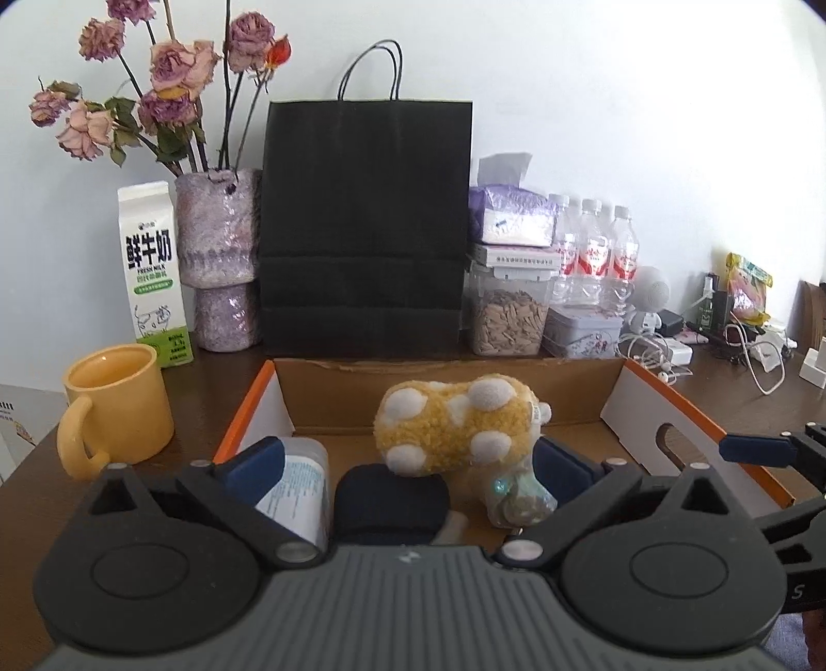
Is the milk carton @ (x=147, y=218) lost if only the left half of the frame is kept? no
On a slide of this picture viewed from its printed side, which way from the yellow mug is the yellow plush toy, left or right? right
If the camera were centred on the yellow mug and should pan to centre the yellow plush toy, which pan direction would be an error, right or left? left
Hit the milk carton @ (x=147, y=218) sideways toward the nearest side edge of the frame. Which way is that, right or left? left
